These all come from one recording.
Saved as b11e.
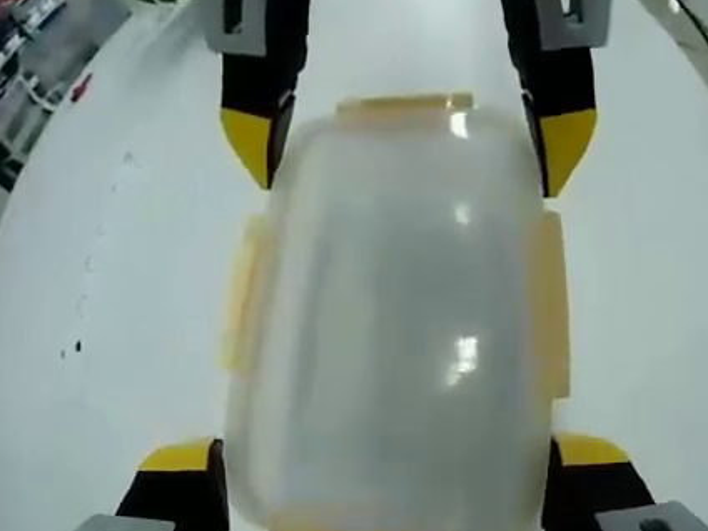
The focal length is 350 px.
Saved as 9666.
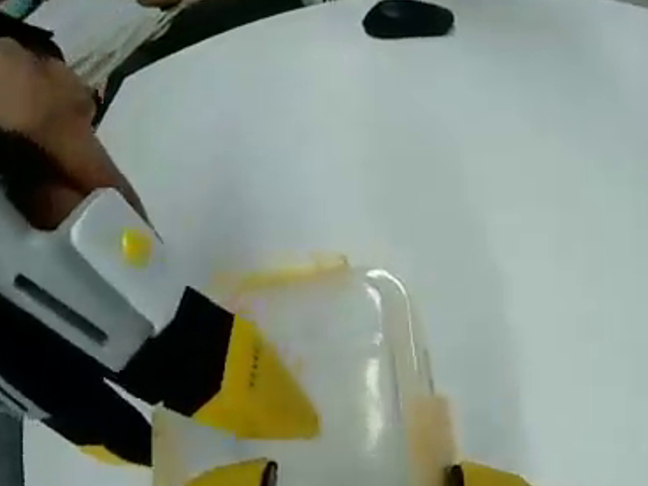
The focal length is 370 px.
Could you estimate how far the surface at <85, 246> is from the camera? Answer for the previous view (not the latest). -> Approximately 294 mm.
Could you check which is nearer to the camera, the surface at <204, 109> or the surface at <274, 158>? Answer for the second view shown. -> The surface at <274, 158>.
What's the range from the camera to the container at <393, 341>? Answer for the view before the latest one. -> Approximately 137 mm.
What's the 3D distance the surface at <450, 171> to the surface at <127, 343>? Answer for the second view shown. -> Approximately 241 mm.
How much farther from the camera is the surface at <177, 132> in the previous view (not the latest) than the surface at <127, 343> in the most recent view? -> 241 mm.
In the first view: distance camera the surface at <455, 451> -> Approximately 113 mm.
